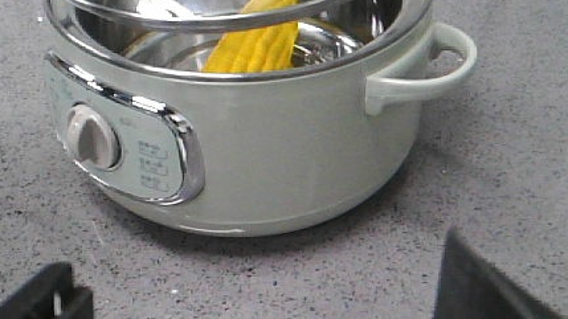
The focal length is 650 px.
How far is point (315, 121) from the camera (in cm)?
33.9
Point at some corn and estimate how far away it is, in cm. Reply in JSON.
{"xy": [253, 49], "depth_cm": 42.6}
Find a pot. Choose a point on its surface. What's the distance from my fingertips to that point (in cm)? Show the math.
Where the fingertips would meet: at (263, 305), depth ≈ 11.7 cm
Pot: at (273, 151), depth ≈ 34.5 cm
Forward = object depth - fingertip depth = 34.5 - 11.7 = 22.8 cm
Right of the fingertips ≈ 1.1 cm
Down from the fingertips ≈ -1.9 cm
Total distance = sqrt(forward^2 + right^2 + down^2) = sqrt(22.8^2 + 1.1^2 + (-1.9)^2) = 22.9 cm
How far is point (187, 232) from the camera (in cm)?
42.0
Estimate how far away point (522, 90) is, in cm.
53.0
